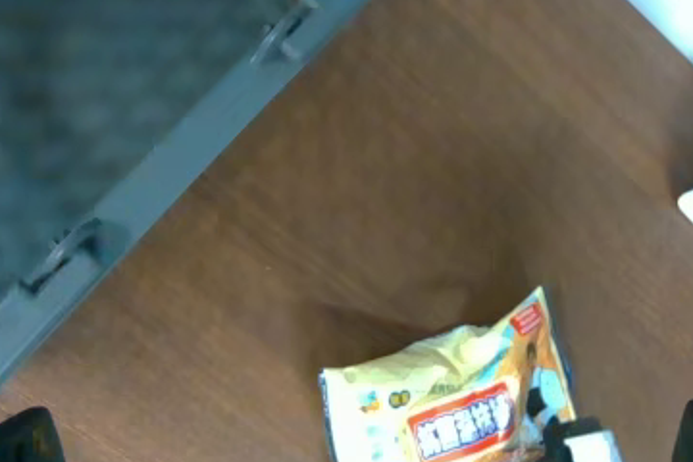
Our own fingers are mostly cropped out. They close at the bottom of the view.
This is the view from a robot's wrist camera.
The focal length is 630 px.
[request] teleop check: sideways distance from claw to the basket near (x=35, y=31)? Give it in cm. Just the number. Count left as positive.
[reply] 23.3
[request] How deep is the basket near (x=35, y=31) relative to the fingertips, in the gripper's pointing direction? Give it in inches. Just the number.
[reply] 14.5
